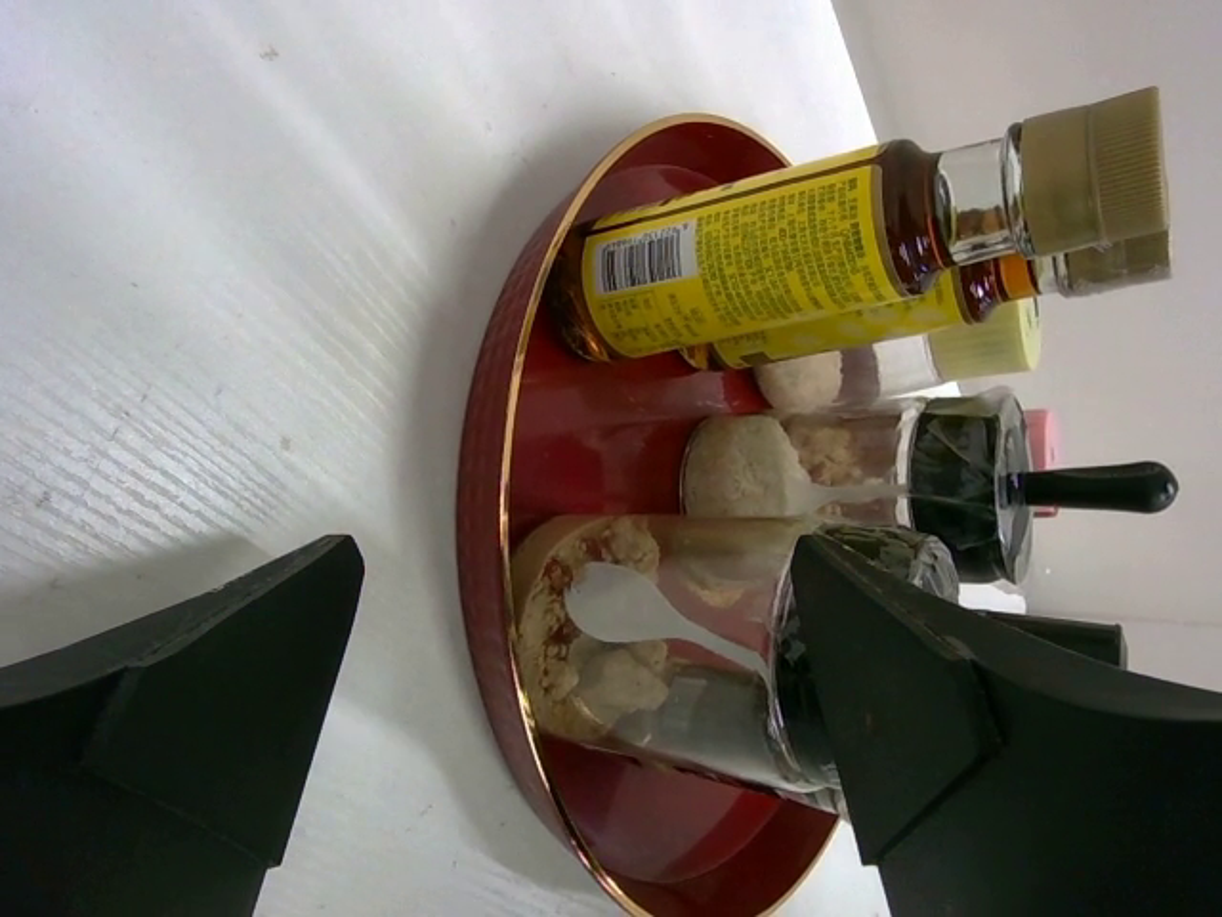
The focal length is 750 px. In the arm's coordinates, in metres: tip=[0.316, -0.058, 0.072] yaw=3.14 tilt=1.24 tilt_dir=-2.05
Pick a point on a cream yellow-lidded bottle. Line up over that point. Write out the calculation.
Cream yellow-lidded bottle: pixel (854, 230)
Where the gripper would land: (386, 553)
Offset right in the picture ~ 0.048 m
Offset up in the picture ~ 0.072 m
Picture right, in the arm's axes = (cos(yaw), sin(yaw)) = (cos(3.14), sin(3.14)) = (-1.000, 0.002)
Picture up, in the arm's axes = (-sin(yaw), cos(yaw)) = (-0.002, -1.000)
Move = offset right * picture right + offset up * picture up = 0.048 * (-1.000, 0.002) + 0.072 * (-0.002, -1.000) = (-0.048, -0.072) m
New position = tip + move = (0.316, -0.058) + (-0.048, -0.072) = (0.268, -0.130) m
Length of the move = sqrt((-0.048)**2 + (-0.072)**2) = 0.087 m
Lined up before moving (within 0.02 m)? 0.087 >= 0.02, so no
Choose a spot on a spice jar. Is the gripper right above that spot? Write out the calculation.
Spice jar: pixel (659, 650)
Where the gripper would land: (386, 553)
Offset right in the picture ~ 0.040 m
Offset up in the picture ~ -0.024 m
Picture right, in the arm's axes = (cos(yaw), sin(yaw)) = (cos(3.14), sin(3.14)) = (-1.000, 0.002)
Picture up, in the arm's axes = (-sin(yaw), cos(yaw)) = (-0.002, -1.000)
Move = offset right * picture right + offset up * picture up = 0.040 * (-1.000, 0.002) + (-0.024) * (-0.002, -1.000) = (-0.040, 0.024) m
New position = tip + move = (0.316, -0.058) + (-0.040, 0.024) = (0.276, -0.034) m
Length of the move = sqrt((-0.040)**2 + 0.024**2) = 0.047 m
Lined up (within 0.02 m)? 0.047 >= 0.02, so no
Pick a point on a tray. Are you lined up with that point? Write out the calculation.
Tray: pixel (566, 434)
Where the gripper would land: (386, 553)
Offset right in the picture ~ 0.063 m
Offset up in the picture ~ 0.037 m
Picture right, in the arm's axes = (cos(yaw), sin(yaw)) = (cos(3.14), sin(3.14)) = (-1.000, 0.002)
Picture up, in the arm's axes = (-sin(yaw), cos(yaw)) = (-0.002, -1.000)
Move = offset right * picture right + offset up * picture up = 0.063 * (-1.000, 0.002) + 0.037 * (-0.002, -1.000) = (-0.063, -0.037) m
New position = tip + move = (0.316, -0.058) + (-0.063, -0.037) = (0.253, -0.095) m
Length of the move = sqrt((-0.063)**2 + (-0.037)**2) = 0.073 m
Lined up (within 0.02 m)? 0.073 >= 0.02, so no
